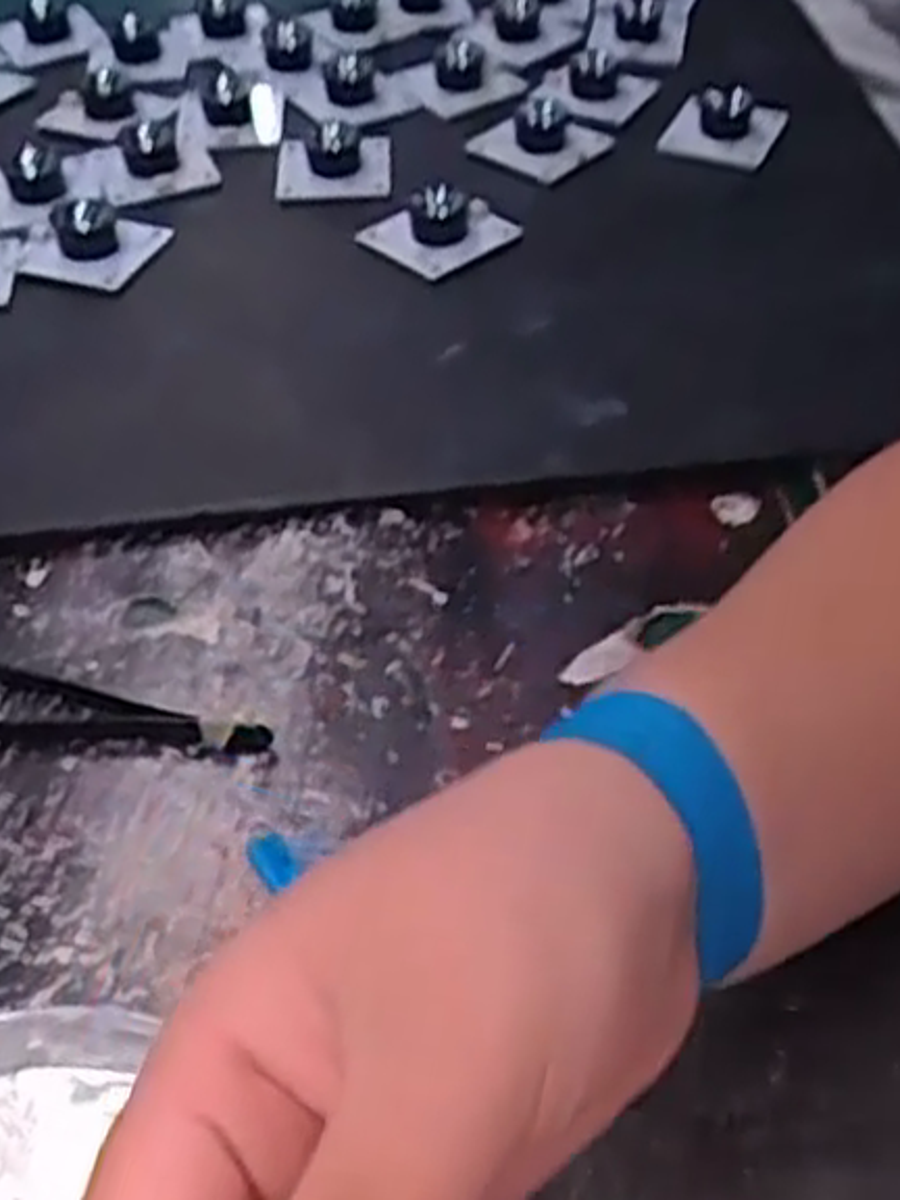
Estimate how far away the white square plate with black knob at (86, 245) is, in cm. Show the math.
Endpoints: (32, 229), (159, 254)
Actual size ≈ 4.6 cm
Apparent size = √((159 − 32)² + (254 − 229)²) = 129 px
Focal length ≈ 1410 px
Distance from the camera = focal length × actual size / apparent size = 1410 × 4.6 / 129 = 50.3 cm
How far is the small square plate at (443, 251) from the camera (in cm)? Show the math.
Endpoints: (355, 238), (522, 229)
Actual size ≈ 6.0 cm
Apparent size = √((522 − 355)² + (238 − 229)²) = 167 px
Distance from the camera = focal length × actual size / apparent size = 1410 × 6.0 / 167 = 50.7 cm
